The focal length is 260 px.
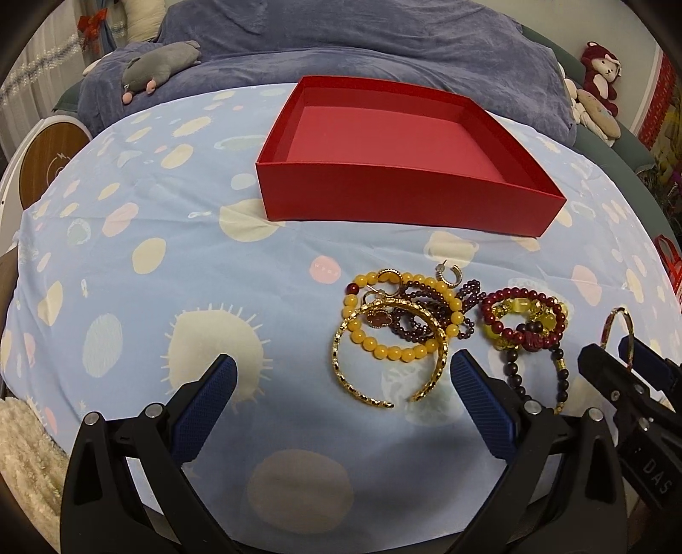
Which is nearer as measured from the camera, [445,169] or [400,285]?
[400,285]

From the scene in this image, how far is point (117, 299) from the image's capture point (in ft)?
0.453

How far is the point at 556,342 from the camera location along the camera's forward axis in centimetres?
13.0

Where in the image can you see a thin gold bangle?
[617, 330]

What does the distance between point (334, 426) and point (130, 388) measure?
0.122 metres

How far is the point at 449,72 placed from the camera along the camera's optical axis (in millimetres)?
758

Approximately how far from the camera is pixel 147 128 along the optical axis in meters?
0.306

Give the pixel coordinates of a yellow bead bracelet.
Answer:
(401, 352)

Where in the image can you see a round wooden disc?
(47,166)

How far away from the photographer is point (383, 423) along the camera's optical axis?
0.371 ft

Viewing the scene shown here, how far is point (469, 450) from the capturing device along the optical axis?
0.103 m

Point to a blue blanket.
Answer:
(384, 47)

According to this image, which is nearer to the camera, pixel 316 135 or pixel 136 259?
pixel 136 259

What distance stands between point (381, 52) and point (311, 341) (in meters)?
1.261

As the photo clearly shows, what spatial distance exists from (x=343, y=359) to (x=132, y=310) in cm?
14.4

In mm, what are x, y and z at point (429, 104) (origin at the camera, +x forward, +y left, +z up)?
(300, -126, 245)

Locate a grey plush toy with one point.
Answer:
(158, 68)

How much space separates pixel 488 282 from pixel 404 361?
8.5 centimetres

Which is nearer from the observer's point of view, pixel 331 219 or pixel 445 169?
pixel 331 219

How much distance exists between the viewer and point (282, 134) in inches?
7.85

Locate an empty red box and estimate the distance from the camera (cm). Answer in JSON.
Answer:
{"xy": [405, 200], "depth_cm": 16.5}

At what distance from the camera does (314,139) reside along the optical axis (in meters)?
0.249

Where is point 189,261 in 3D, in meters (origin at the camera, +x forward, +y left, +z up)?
(0.159, 0.104, 0.010)
